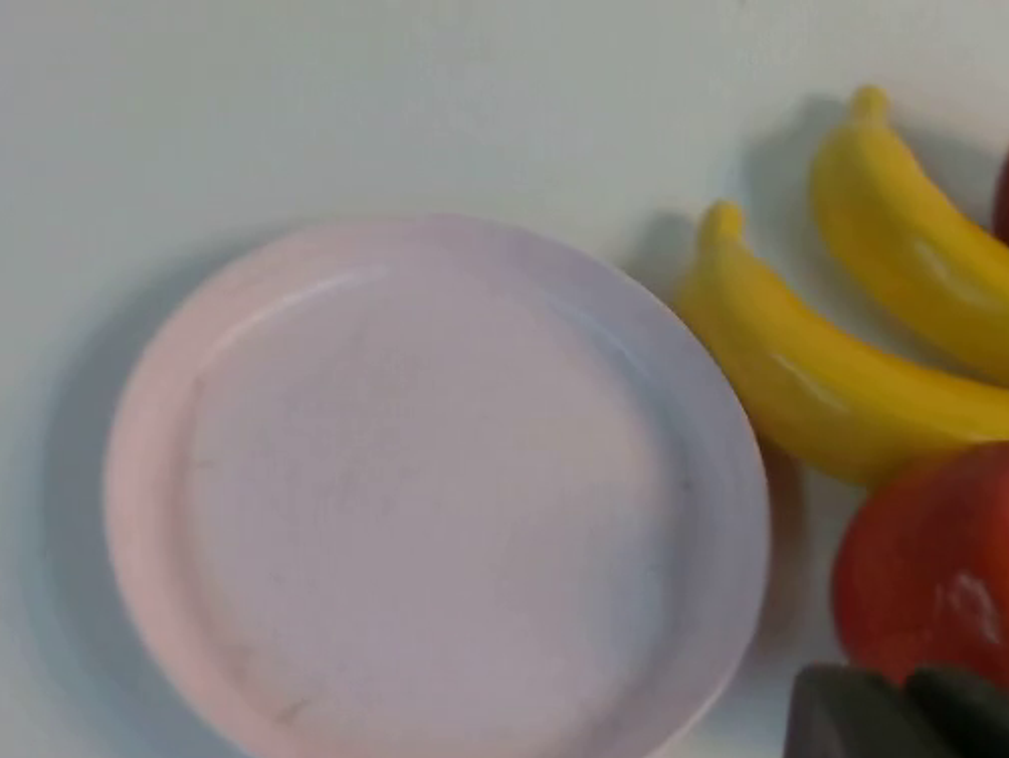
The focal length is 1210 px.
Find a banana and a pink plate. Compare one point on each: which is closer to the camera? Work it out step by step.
Banana: at (951, 282), depth: about 38.2 cm
Pink plate: at (439, 487), depth: about 34.6 cm
Depths: 34.6 < 38.2
Answer: pink plate
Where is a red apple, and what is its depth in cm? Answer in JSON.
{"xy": [957, 557], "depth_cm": 29.5}
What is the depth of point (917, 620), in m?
0.30
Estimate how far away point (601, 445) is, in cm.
36.0
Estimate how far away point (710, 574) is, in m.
0.34
